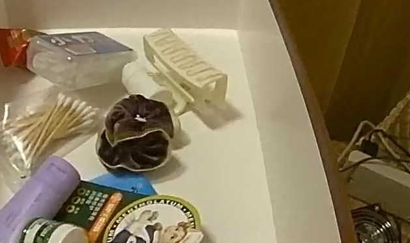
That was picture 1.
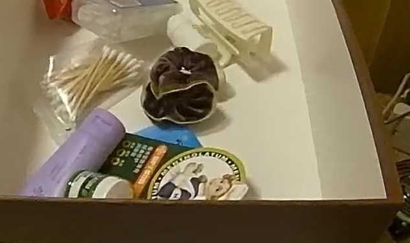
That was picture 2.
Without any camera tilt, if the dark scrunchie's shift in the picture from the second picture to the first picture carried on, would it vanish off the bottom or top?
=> bottom
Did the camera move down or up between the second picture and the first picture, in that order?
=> up
